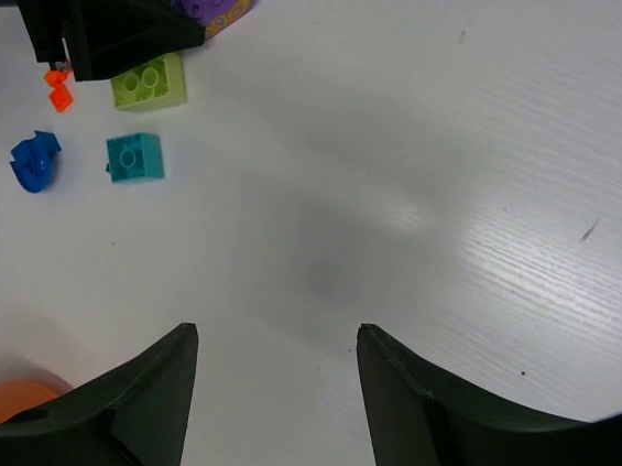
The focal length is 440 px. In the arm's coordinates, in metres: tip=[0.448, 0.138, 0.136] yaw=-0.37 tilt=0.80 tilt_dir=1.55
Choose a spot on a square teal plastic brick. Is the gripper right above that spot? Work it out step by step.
Square teal plastic brick: at (135, 154)
Going straight down, the gripper lands at: (353, 277)
Offset right in the image ≈ -0.151 m
Offset up in the image ≈ 0.085 m
Image right, in the arm's axes = (cos(yaw), sin(yaw)) = (cos(-0.37), sin(-0.37)) = (0.932, -0.362)
Image up, in the arm's axes = (-sin(yaw), cos(yaw)) = (0.362, 0.932)
Move = offset right × image right + offset up × image up = -0.151 × (0.932, -0.362) + 0.085 × (0.362, 0.932) = (-0.110, 0.134) m
New position = tip + move = (0.448, 0.138) + (-0.110, 0.134) = (0.338, 0.272) m
Length of the move = √((-0.110)² + 0.134²) = 0.173 m
Lined up (within 0.02 m)? 0.173 ≥ 0.02, so no
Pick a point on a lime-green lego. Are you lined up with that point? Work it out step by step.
Lime-green lego: at (155, 85)
Going straight down, the gripper lands at: (353, 277)
Offset right in the image ≈ -0.132 m
Offset up in the image ≈ 0.131 m
Image right, in the arm's axes = (cos(yaw), sin(yaw)) = (cos(-0.37), sin(-0.37)) = (0.932, -0.362)
Image up, in the arm's axes = (-sin(yaw), cos(yaw)) = (0.362, 0.932)
Move = offset right × image right + offset up × image up = -0.132 × (0.932, -0.362) + 0.131 × (0.362, 0.932) = (-0.076, 0.170) m
New position = tip + move = (0.448, 0.138) + (-0.076, 0.170) = (0.372, 0.308) m
Length of the move = √((-0.076)² + 0.170²) = 0.186 m
Lined up (within 0.02 m)? 0.186 ≥ 0.02, so no
